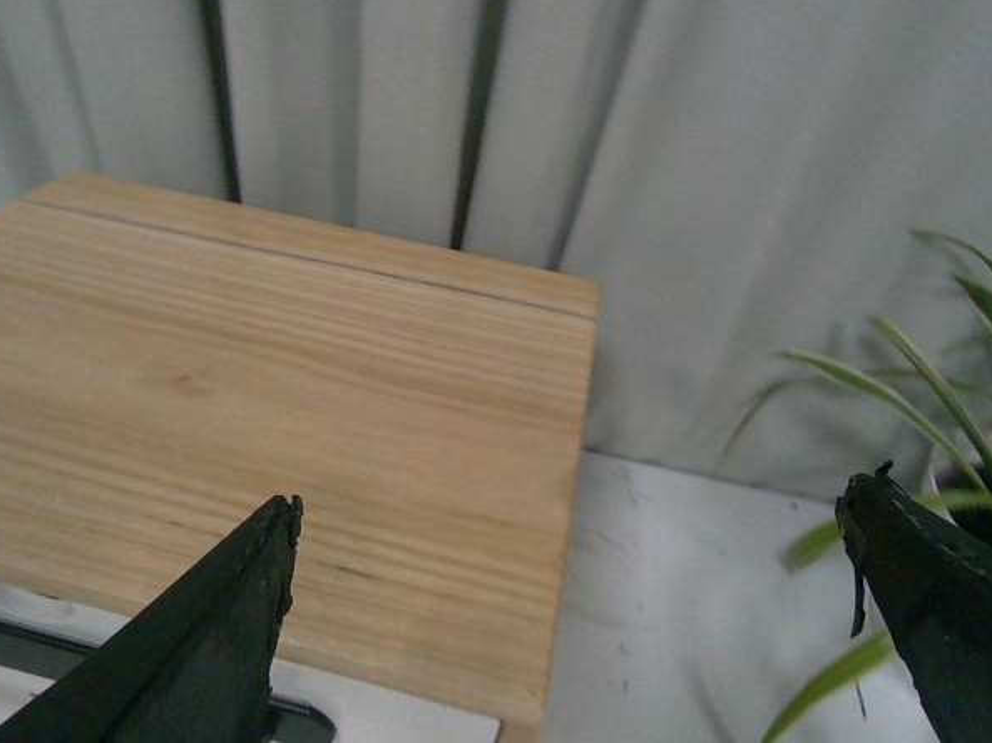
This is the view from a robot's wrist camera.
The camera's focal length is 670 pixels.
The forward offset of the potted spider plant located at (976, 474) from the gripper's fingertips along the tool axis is 24.7 centimeters.
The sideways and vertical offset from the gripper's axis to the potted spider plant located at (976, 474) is 30.1 centimeters to the right and 20.8 centimeters down.
